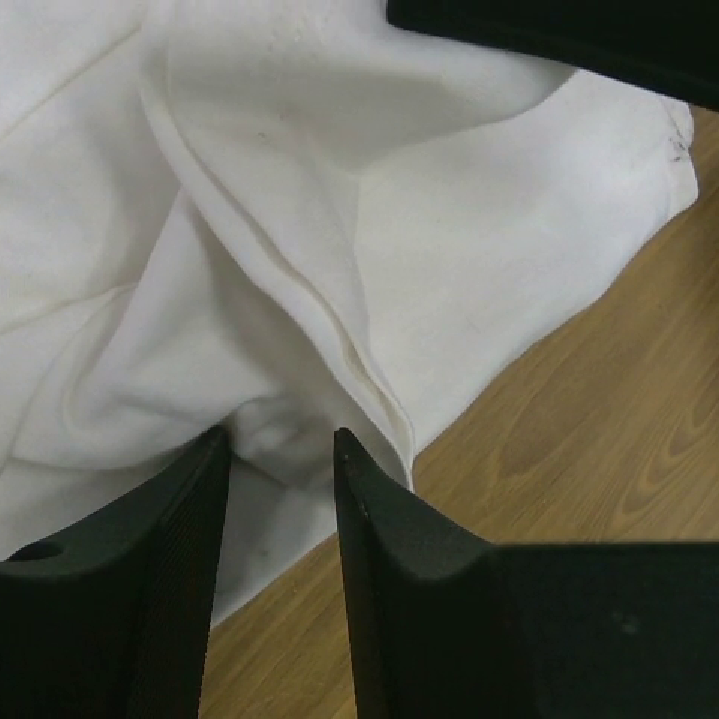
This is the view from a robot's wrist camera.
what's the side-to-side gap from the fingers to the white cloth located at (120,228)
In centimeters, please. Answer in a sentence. Relative to the jaws, the side-to-side position of the white cloth located at (120,228) is 3.4 cm to the left.
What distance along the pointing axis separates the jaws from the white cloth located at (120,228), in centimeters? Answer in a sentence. The white cloth located at (120,228) lies ahead of the gripper tips, along the gripper axis, by 2.5 cm.
